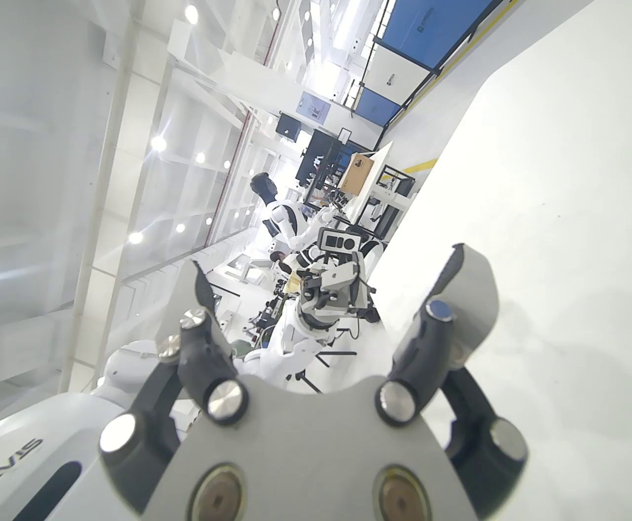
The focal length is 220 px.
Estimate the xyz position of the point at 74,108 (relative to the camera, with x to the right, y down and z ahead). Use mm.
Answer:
(-2582, -1356, 2180)

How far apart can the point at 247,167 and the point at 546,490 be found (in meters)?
6.07

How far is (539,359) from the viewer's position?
0.20 metres

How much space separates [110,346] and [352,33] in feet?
25.11

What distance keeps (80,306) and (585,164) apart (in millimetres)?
4839

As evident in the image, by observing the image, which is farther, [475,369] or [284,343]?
[284,343]

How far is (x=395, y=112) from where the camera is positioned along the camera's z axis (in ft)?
15.31

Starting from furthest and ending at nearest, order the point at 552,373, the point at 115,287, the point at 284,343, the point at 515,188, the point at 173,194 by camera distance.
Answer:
1. the point at 173,194
2. the point at 115,287
3. the point at 284,343
4. the point at 515,188
5. the point at 552,373

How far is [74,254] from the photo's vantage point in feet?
9.15

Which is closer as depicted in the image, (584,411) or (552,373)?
(584,411)

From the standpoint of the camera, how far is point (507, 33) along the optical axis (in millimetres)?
1953

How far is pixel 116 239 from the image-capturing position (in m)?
2.94

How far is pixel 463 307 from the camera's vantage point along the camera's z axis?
77 millimetres

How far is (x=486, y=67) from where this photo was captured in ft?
6.88

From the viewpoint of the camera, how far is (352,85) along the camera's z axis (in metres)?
4.96

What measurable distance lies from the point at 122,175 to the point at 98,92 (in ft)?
2.87

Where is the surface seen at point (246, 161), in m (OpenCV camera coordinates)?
(-2.008, -1.933, 5.098)

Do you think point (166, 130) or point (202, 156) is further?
point (202, 156)

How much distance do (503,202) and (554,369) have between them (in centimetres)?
20.5

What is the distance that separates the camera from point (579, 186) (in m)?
0.22

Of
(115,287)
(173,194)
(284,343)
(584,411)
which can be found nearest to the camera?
(584,411)

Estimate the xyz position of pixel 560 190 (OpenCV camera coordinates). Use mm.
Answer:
(241, -57, 233)

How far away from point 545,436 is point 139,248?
5.04 meters
